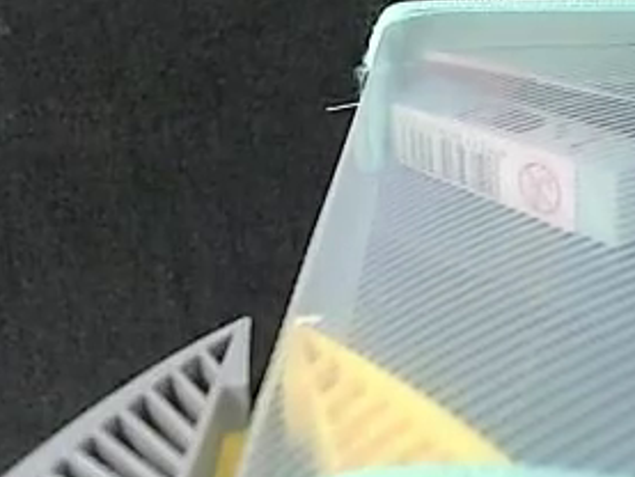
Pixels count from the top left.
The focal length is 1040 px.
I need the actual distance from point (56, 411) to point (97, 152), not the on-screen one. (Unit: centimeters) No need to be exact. about 7 cm
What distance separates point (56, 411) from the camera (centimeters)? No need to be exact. about 27 cm
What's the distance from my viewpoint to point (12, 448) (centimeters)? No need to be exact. about 27 cm
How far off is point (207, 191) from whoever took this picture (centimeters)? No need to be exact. about 25 cm
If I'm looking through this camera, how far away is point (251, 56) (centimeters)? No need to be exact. about 24 cm
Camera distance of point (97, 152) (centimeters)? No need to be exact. about 25 cm
